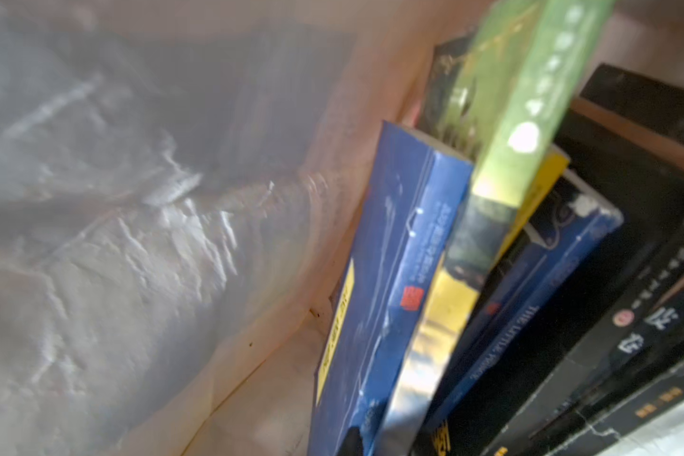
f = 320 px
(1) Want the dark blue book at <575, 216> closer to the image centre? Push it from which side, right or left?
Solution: Right
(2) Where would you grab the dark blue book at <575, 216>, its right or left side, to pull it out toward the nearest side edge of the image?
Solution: Right
